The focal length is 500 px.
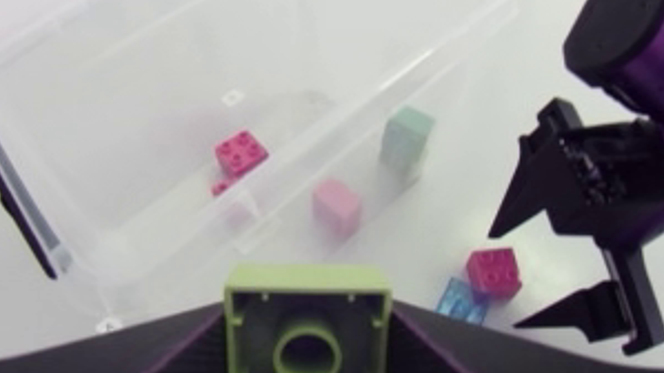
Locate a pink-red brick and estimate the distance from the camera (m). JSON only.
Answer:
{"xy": [491, 269], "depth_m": 0.333}

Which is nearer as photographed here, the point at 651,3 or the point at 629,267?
the point at 651,3

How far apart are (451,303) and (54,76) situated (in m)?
0.288

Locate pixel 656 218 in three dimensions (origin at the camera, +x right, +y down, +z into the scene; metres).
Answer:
(0.165, 0.017, 0.217)

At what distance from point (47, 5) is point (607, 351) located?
0.667m

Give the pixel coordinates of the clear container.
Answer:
(81, 49)

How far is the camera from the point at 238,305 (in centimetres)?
9.8

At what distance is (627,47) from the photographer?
17.9 cm

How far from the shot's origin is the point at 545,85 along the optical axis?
47.2cm

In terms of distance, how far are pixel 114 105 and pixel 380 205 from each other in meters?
0.202

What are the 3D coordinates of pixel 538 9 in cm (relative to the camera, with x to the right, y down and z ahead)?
(25.4, -21.3, 55.2)

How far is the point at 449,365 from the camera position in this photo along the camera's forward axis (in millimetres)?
64

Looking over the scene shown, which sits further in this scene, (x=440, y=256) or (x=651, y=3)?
(x=440, y=256)

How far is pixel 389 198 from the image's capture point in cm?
37.6

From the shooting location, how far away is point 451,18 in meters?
0.313

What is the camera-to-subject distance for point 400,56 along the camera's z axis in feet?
1.196

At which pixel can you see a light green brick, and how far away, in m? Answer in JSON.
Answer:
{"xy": [307, 343], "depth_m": 0.103}

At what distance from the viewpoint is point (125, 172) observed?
34.8 cm

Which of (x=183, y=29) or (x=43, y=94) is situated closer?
(x=43, y=94)

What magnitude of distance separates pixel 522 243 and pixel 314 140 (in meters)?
0.241
